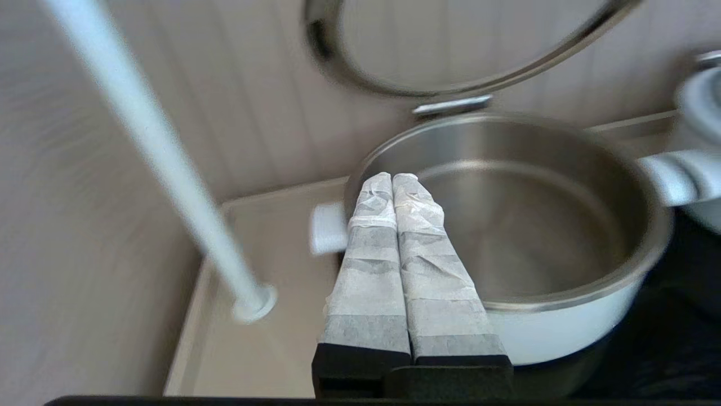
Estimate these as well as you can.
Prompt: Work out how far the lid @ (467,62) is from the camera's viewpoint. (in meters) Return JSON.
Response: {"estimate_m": 0.541}

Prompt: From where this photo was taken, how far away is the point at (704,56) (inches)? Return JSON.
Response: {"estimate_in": 20.5}

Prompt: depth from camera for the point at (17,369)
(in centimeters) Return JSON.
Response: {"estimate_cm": 28.1}

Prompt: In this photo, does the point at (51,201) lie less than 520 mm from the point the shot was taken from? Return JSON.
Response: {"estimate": true}

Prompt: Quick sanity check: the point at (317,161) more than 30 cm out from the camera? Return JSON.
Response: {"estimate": true}

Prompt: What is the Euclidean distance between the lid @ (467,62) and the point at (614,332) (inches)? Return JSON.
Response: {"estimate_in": 15.5}

